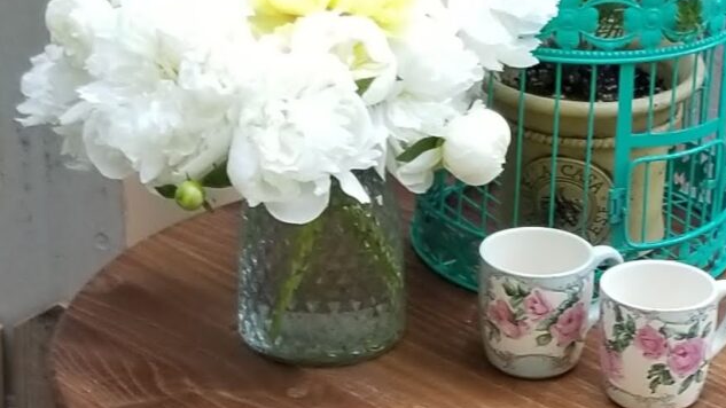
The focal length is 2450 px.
Input: Could you work out the distance between the white peony bouquet at [280, 36] and the textured glass jar at [324, 280]?
Output: ~0.21m.
Input: How far is the textured glass jar from where the picture was taken?
Output: ~1.72m.
